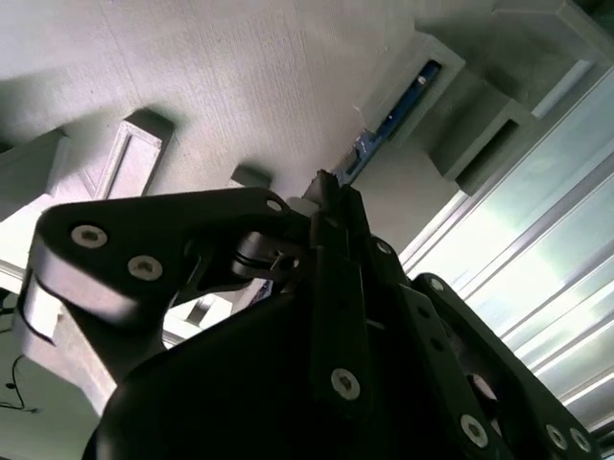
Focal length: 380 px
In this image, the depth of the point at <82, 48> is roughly 14 cm.
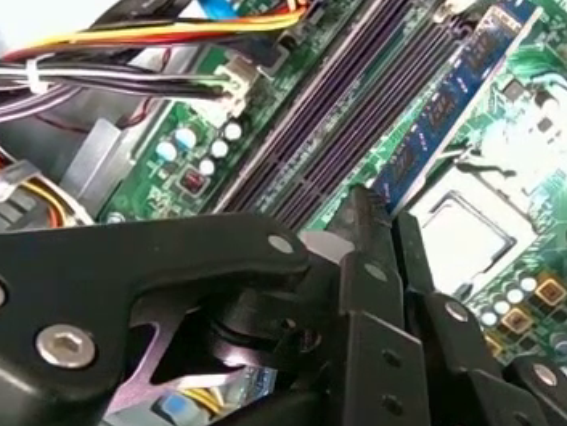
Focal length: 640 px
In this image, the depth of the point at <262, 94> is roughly 24 cm.
